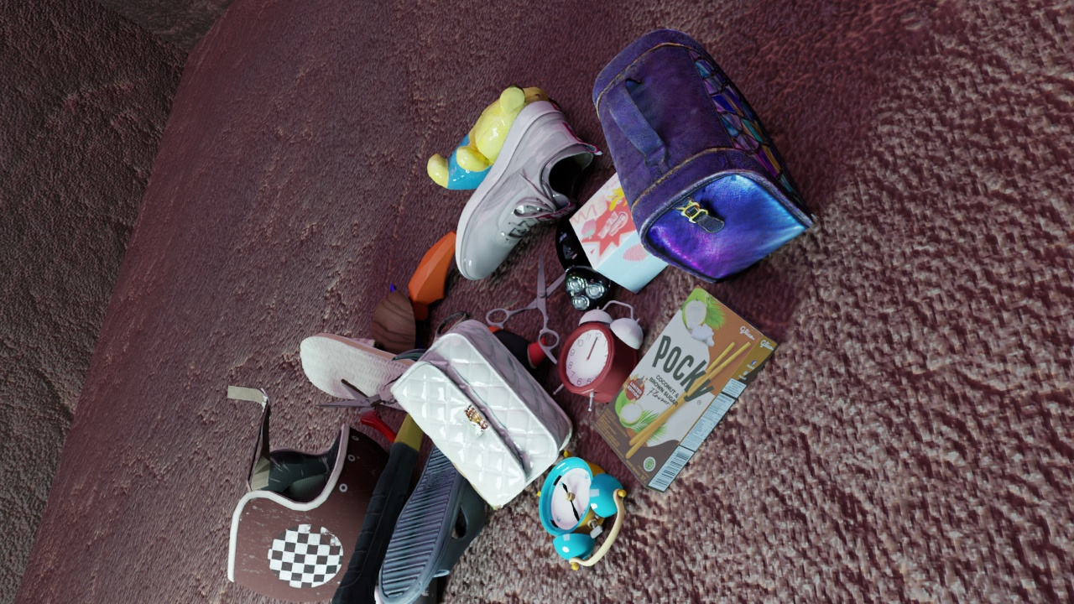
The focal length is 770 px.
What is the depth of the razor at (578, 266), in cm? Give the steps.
Opposite edges: (556, 226), (608, 299)
True size parallel to the image plane ~ 10.9 cm
Size in pixels = sqrt((608 - 556)**2 + (299 - 226)**2) = 90 px
Distance = focal length * true size / size in pixels = 770 * 10.9 / 90 = 93.3 cm
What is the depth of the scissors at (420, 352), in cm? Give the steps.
Opposite edges: (459, 311), (375, 395)
True size parallel to the image plane ~ 16.2 cm
Size in pixels = sqrt((459 - 375)**2 + (395 - 311)**2) = 119 px
Distance = focal length * true size / size in pixels = 770 * 16.2 / 119 = 104.8 cm
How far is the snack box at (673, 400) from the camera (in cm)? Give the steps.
Opposite edges: (738, 314), (625, 464)
True size parallel to the image plane ~ 18.9 cm
Size in pixels = sqrt((738 - 625)**2 + (464 - 314)**2) = 188 px
Distance = focal length * true size / size in pixels = 770 * 18.9 / 188 = 77.4 cm
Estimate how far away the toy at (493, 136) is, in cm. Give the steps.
Opposite edges: (437, 185), (542, 90)
True size parallel to the image plane ~ 20.4 cm
Size in pixels = sqrt((542 - 437)**2 + (185 - 90)**2) = 142 px
Distance = focal length * true size / size in pixels = 770 * 20.4 / 142 = 110.6 cm
